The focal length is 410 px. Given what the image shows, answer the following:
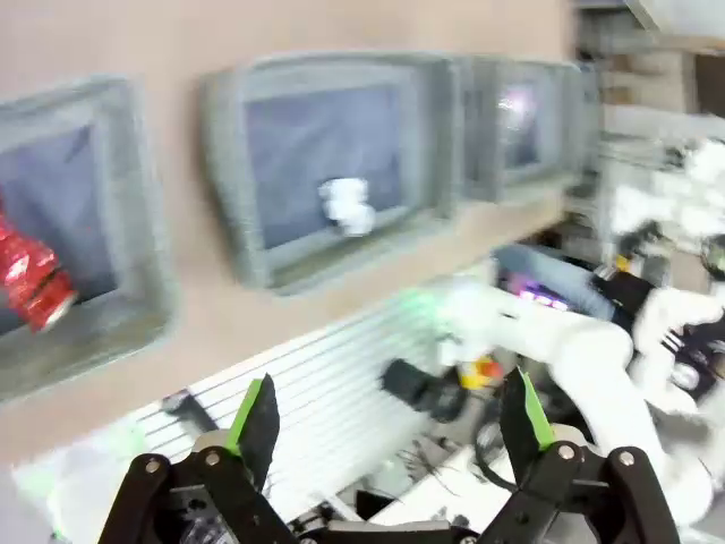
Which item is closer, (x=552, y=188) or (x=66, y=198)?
(x=66, y=198)

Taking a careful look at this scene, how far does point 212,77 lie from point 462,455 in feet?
3.294

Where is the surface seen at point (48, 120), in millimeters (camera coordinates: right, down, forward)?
(-269, -133, 253)

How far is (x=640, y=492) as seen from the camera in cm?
7.3

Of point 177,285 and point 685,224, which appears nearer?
point 177,285

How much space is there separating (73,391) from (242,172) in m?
0.286

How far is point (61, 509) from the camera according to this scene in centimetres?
38.5

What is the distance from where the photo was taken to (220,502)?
8.3 centimetres

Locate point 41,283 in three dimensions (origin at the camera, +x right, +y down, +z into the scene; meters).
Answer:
(-0.268, 0.005, 0.263)

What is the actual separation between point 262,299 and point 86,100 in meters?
0.284

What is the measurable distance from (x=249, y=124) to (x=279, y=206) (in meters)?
0.095

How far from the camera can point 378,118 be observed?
47.5 centimetres

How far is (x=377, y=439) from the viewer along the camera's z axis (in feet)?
2.977

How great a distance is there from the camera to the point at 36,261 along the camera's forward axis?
25.8 centimetres

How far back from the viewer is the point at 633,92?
7.494 feet

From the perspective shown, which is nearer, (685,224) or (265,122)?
(265,122)

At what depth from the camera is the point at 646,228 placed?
1.860m
